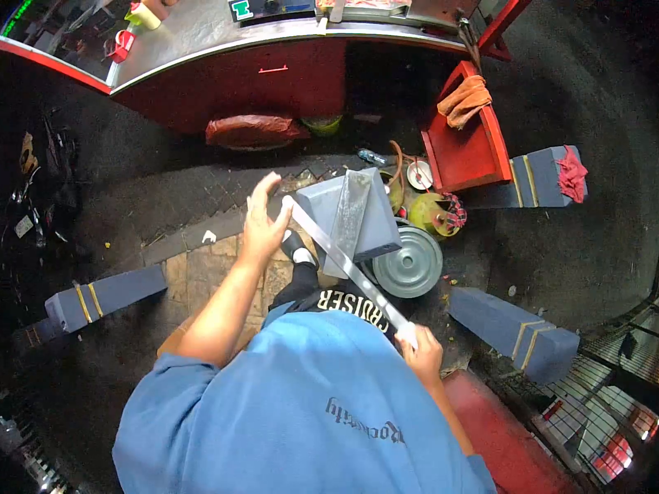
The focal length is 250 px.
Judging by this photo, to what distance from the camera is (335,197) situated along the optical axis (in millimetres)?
478

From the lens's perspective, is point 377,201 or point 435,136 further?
point 435,136

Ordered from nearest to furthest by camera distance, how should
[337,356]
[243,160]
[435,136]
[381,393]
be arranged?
[381,393] < [337,356] < [435,136] < [243,160]

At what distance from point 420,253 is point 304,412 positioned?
968 millimetres

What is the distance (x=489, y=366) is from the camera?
5.148 feet

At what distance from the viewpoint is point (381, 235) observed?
1.589 feet

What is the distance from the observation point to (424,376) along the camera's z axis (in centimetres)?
44.4

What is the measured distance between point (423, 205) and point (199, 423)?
1.224 m

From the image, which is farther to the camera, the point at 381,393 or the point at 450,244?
the point at 450,244

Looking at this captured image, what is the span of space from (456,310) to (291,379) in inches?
53.12

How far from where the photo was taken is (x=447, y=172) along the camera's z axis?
3.491 ft

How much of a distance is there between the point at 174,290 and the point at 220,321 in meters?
1.270

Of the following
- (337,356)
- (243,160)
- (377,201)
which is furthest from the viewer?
(243,160)

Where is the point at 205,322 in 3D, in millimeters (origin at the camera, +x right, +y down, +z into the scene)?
(-219, 133, 398)

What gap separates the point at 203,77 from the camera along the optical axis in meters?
1.410

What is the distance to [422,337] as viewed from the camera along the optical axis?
1.571ft

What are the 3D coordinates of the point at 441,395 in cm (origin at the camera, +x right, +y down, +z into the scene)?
(23.8, 31.0, 42.9)

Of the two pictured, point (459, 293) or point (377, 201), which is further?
point (459, 293)

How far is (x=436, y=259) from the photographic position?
104.4cm

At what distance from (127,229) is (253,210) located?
6.534 feet

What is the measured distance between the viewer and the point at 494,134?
63.0cm

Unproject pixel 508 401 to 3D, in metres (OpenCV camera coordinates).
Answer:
(1.152, 0.964, 1.078)

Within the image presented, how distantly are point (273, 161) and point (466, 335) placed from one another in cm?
179.0
